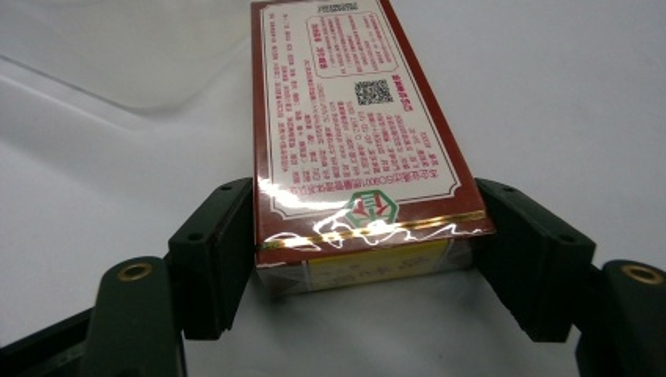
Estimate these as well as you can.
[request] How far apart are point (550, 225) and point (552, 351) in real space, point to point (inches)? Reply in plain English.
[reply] As the crow flies, point (550, 225) to point (552, 351) is 1.8 inches.
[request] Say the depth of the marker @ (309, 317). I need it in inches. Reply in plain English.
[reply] I can't answer that: there isn't a marker in the photo.
